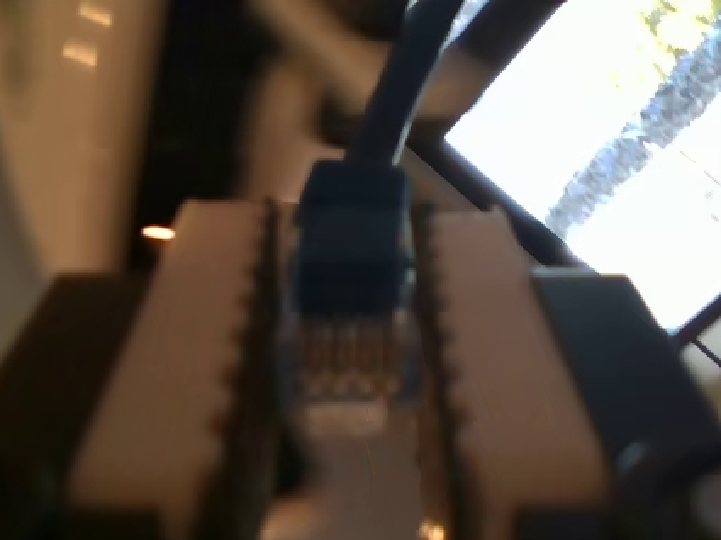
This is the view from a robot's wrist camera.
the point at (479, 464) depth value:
7.7 cm.
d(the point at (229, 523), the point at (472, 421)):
2.0 cm.
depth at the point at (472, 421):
8.0 cm.
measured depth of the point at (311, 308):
10.9 cm.
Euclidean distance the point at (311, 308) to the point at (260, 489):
3.4 cm.
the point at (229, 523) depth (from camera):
7.7 cm.
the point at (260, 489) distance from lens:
7.8 cm.
